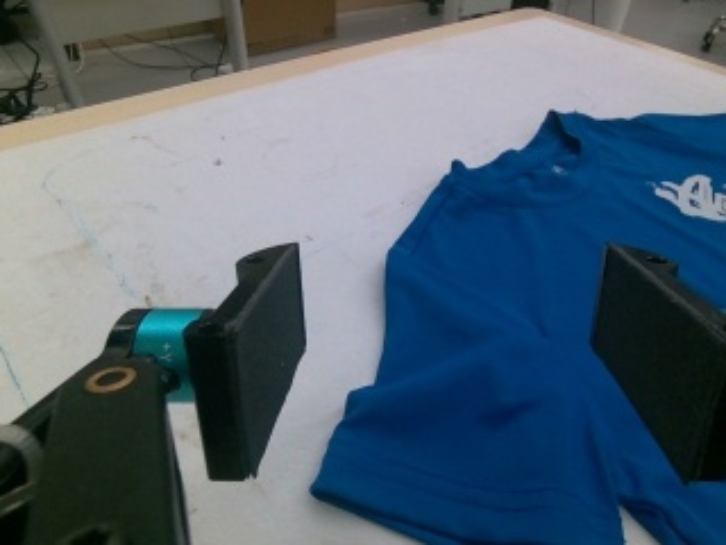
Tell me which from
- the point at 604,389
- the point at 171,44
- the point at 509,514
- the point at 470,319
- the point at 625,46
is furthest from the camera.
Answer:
the point at 171,44

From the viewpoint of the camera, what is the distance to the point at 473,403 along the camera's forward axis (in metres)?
0.200

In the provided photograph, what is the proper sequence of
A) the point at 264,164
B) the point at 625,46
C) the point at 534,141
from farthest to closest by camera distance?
the point at 625,46 → the point at 534,141 → the point at 264,164

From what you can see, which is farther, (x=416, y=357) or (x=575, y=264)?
(x=575, y=264)

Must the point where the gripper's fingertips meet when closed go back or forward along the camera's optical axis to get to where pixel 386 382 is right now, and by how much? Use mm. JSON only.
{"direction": "forward", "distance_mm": 96}

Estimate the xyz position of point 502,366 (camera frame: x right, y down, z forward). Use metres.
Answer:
(0.061, 0.041, 0.211)

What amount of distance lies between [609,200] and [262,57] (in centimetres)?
208.6

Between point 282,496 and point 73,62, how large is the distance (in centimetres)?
240.2

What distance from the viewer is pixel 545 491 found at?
0.572 feet

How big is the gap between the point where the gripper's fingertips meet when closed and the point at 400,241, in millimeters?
162

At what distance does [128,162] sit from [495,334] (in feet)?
0.850

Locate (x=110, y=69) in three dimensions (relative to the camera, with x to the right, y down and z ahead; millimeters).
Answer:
(-1016, -821, 2077)

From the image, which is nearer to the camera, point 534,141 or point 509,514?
point 509,514

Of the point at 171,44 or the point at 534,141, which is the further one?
the point at 171,44

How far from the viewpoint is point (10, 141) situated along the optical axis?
1.138 ft

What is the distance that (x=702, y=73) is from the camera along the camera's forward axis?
50.7 centimetres

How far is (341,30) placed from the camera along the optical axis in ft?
7.785

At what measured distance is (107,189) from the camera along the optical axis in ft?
1.015

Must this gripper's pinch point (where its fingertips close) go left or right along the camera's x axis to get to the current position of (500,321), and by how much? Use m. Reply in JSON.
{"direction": "right", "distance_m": 0.046}

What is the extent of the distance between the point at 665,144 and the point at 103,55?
7.834ft

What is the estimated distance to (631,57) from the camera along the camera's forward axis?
1.749 ft

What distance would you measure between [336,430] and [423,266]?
103 mm

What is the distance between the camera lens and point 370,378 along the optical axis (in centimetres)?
21.2

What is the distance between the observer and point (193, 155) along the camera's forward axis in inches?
13.45

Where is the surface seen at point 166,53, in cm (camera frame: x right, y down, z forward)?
(-84.9, -95.6, 222.2)

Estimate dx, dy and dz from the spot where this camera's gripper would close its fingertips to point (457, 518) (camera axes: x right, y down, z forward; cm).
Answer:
(1.3, 8.3, 5.7)

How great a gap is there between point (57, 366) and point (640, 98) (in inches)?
19.66
